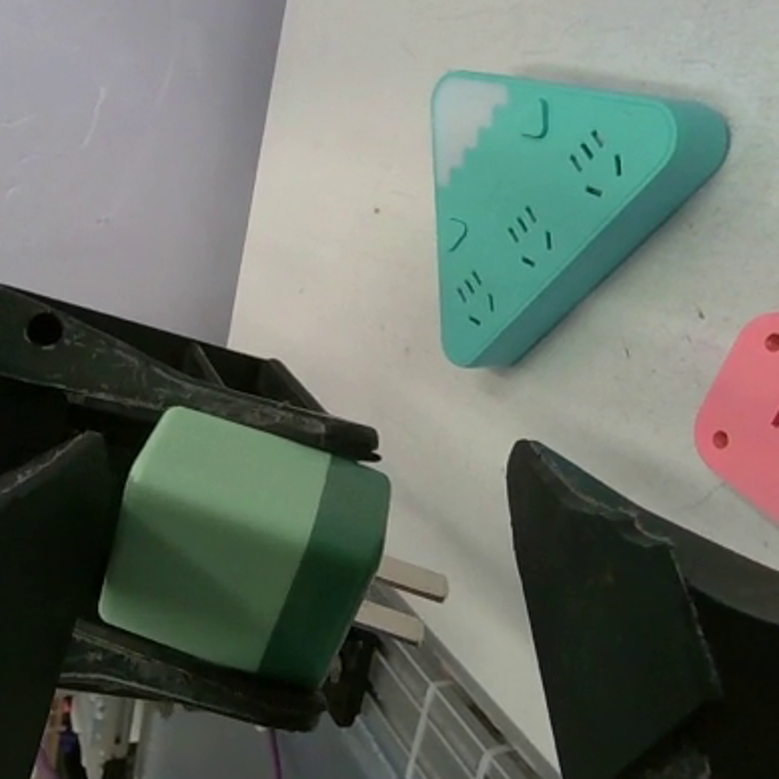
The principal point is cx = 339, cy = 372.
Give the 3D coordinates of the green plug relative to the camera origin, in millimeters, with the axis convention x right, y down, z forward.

(-15, 30, 131)

